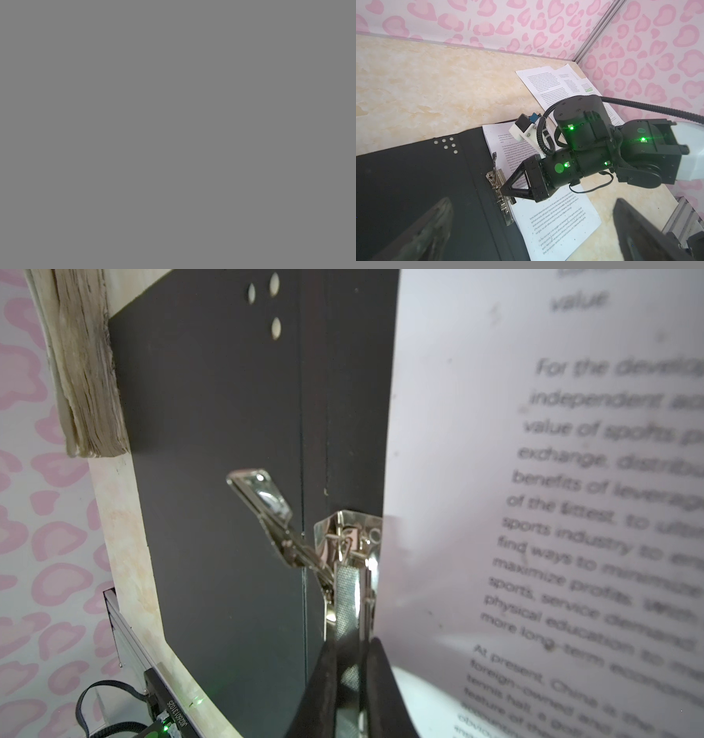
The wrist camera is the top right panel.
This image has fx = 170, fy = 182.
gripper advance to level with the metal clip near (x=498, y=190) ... 17.9 centimeters
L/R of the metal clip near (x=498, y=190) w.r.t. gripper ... Left
